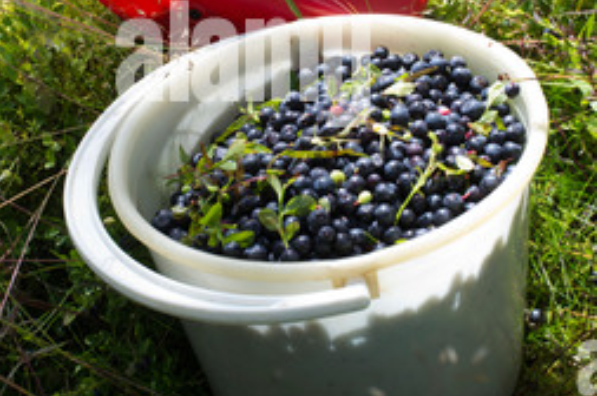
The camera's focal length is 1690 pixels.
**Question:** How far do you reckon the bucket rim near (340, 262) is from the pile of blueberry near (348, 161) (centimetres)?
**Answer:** 11.1 cm

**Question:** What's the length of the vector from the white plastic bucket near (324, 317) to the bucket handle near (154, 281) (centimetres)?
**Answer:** 9.9 cm

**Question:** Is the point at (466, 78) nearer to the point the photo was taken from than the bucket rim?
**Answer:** no

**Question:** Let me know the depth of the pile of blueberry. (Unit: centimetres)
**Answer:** 102.1 cm

